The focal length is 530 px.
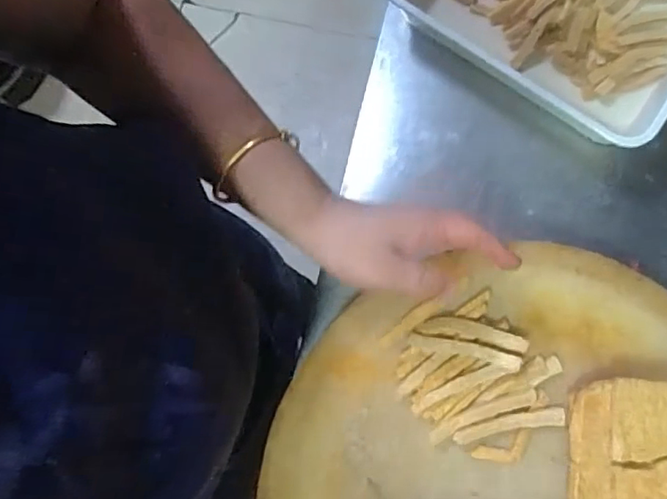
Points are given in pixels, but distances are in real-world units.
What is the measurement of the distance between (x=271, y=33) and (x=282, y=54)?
0.060 meters

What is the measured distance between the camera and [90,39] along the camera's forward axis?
1.063 ft

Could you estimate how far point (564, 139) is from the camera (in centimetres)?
52.2

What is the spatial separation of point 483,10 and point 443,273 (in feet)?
1.012

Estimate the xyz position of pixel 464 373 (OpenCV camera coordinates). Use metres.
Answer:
(0.108, 0.102, 0.430)

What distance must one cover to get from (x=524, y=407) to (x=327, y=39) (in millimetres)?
1238

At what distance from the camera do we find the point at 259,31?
146.4 cm

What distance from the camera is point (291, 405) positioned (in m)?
0.464

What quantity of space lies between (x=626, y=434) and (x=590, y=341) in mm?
80

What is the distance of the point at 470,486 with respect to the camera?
43.2 centimetres

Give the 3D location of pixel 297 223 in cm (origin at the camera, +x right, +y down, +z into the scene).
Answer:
(-2.2, -1.9, 37.8)

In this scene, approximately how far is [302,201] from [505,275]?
188 mm

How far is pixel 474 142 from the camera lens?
53.2 centimetres

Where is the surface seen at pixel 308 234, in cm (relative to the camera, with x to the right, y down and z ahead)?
(-1.5, -1.0, 37.4)

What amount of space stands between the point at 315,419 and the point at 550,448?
0.198 m

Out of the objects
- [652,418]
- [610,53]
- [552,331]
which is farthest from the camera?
[610,53]

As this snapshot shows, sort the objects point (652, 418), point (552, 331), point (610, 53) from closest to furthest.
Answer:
point (652, 418), point (552, 331), point (610, 53)

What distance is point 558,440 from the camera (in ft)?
1.394

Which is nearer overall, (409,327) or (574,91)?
(409,327)

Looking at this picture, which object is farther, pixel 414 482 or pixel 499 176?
pixel 499 176

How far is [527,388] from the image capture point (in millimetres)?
426

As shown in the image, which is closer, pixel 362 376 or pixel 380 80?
pixel 362 376

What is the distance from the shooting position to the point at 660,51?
0.506 metres
